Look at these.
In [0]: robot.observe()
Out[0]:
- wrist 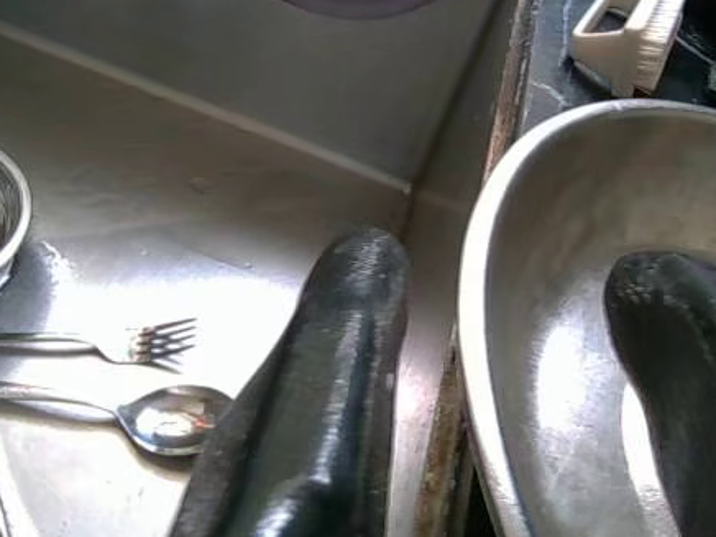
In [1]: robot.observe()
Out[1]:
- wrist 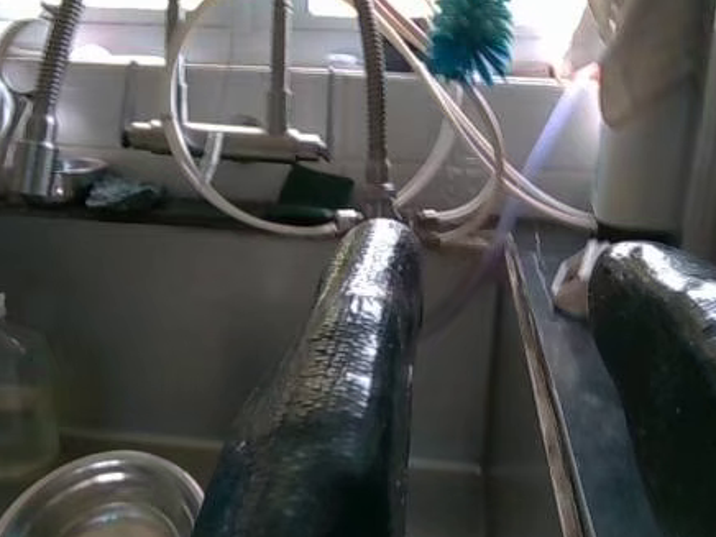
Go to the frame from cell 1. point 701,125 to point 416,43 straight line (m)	0.218
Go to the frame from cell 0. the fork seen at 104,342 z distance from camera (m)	0.390
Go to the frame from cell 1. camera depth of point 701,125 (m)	0.361
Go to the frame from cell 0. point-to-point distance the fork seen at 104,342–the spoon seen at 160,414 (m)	0.057
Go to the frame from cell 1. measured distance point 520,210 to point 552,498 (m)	0.345
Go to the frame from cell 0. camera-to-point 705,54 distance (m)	0.264
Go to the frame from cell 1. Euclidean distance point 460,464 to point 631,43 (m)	0.395
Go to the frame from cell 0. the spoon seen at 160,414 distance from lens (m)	0.370
